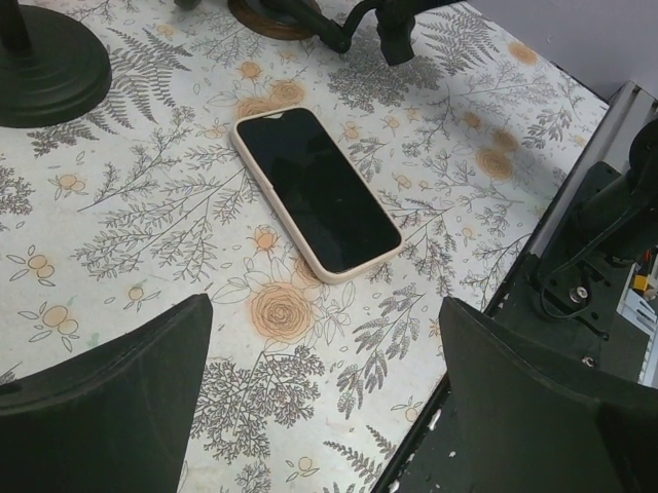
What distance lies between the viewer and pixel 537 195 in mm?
413

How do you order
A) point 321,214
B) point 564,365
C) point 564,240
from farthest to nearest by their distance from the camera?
point 564,240
point 321,214
point 564,365

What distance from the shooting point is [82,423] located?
0.07 metres

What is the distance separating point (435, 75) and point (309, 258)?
0.918 ft

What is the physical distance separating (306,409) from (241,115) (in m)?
0.23

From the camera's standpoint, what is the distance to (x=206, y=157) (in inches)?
13.00

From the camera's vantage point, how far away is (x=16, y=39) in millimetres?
300

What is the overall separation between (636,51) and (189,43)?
1.804ft

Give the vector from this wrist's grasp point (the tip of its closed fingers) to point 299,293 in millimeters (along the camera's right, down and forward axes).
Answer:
(-19, 11, 146)

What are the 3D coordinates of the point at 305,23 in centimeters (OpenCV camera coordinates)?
(-2.2, -21.3, 42.2)

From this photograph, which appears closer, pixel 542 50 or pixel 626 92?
pixel 626 92

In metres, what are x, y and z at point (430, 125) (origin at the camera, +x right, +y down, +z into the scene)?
(0.096, -0.115, 0.420)

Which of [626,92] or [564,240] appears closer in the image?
[564,240]

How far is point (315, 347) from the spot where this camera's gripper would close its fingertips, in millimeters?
137

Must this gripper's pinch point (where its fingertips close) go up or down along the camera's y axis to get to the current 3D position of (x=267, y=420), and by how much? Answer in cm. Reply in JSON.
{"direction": "down", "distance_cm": 7.8}

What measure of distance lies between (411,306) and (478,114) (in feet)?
0.80

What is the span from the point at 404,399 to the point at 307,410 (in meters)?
0.06

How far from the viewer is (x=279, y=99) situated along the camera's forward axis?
1.255ft

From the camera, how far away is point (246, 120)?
34.3 centimetres

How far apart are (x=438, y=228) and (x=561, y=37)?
0.43 m

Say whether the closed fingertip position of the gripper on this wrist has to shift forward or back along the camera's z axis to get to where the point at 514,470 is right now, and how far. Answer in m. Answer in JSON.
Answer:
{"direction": "back", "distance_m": 0.060}

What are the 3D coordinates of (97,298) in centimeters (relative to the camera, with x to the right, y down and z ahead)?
(-13.5, 3.0, 25.7)

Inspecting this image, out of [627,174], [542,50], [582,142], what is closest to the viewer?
[627,174]

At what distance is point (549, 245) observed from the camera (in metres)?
0.37

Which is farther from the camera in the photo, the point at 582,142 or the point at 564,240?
the point at 582,142

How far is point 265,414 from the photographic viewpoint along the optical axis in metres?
0.25

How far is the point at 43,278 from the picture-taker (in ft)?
0.84
